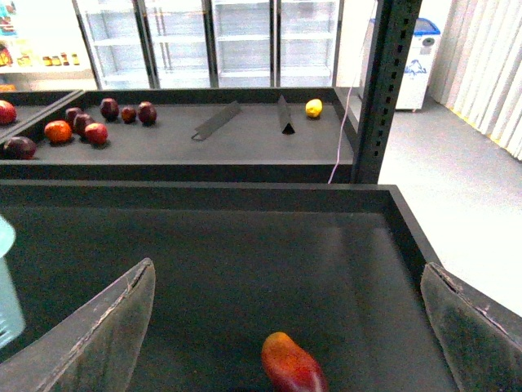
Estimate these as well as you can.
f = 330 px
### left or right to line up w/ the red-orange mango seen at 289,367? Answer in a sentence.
Compared with the jaws, the red-orange mango seen at 289,367 is off to the right.

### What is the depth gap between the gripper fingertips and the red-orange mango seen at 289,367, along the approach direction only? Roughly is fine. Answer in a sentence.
Along where the gripper points, the separation between its tips and the red-orange mango seen at 289,367 is 8 in.

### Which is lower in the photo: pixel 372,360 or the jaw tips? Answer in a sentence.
In the photo, pixel 372,360 appears lower than the jaw tips.

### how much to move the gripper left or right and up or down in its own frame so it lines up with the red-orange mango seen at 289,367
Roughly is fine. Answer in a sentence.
Aligning the claw with the red-orange mango seen at 289,367 in the tool frame takes 1 in to the right and 14 in down.

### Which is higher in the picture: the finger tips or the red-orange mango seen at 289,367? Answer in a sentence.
The finger tips are higher in the picture.

